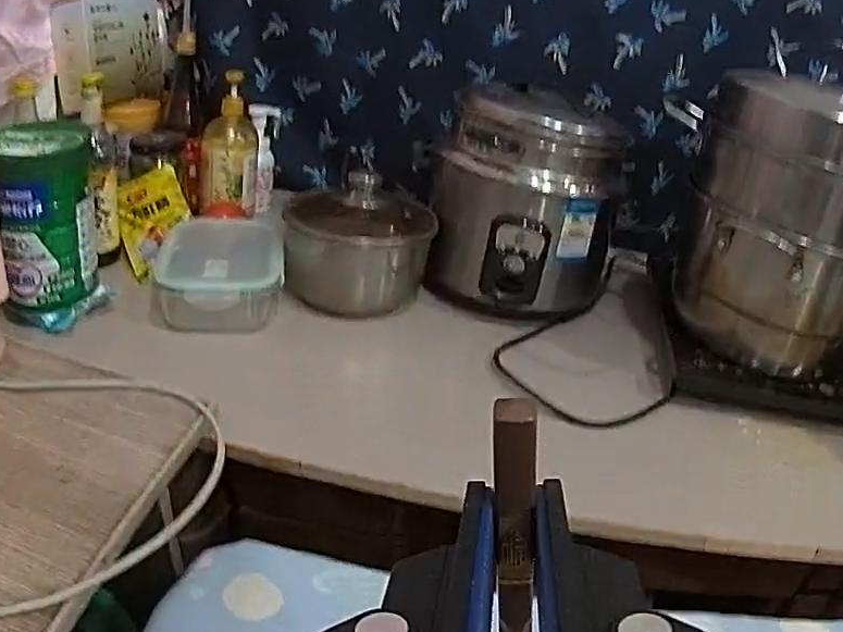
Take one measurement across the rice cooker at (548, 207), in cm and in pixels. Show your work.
True size ≈ 22.5 cm
Edges: (433, 182), (613, 221)
Apparent size = √((613 - 433)² + (221 - 182)²) = 184 px
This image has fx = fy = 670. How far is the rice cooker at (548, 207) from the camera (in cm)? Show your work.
Depth = focal length · true size / apparent size = 670 · 22.5 / 184 = 81.9 cm
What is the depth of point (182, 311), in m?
0.662
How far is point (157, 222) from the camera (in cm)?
78.5
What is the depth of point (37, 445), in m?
0.436
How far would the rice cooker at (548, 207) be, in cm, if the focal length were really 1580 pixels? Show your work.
Depth = focal length · true size / apparent size = 1580 · 22.5 / 184 = 193.2 cm
